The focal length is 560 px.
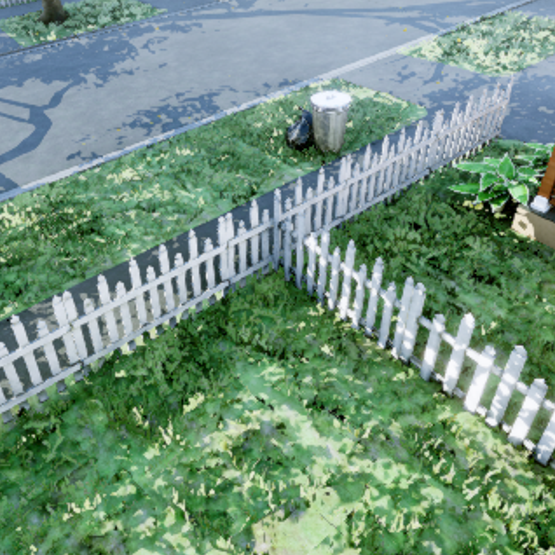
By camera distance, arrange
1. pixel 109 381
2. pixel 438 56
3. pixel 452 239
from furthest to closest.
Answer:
pixel 438 56, pixel 452 239, pixel 109 381

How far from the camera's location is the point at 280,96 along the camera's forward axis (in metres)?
11.6

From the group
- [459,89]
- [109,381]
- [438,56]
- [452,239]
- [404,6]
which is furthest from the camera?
[404,6]

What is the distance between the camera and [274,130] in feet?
33.8

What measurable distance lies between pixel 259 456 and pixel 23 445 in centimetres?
225

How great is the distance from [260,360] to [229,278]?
1174mm

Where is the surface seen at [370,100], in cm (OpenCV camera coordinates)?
(189, -370, 1147)

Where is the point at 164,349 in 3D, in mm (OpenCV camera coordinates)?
(-1273, 777, 6221)

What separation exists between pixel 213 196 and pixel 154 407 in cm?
394

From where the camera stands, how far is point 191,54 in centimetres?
1367

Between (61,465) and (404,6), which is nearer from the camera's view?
(61,465)

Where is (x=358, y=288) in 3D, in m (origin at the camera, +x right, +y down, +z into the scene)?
(0.84, 0.09, 6.23)

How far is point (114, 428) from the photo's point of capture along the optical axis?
220 inches

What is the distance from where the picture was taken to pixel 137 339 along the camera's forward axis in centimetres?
649

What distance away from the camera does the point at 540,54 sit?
1329cm

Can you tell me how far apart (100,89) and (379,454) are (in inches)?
399

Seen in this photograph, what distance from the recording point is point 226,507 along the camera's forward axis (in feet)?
16.5

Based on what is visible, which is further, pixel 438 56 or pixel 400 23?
pixel 400 23

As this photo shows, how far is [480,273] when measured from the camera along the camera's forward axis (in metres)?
7.36

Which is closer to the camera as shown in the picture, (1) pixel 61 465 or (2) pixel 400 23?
(1) pixel 61 465

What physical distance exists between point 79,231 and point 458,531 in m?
5.87

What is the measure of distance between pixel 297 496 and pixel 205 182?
5401 millimetres

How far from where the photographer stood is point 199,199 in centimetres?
866
